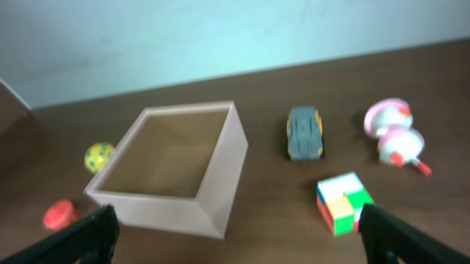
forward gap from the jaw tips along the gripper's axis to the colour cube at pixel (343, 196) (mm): 158
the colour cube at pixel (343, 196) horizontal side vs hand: right
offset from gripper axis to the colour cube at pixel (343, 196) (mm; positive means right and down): [133, 121]
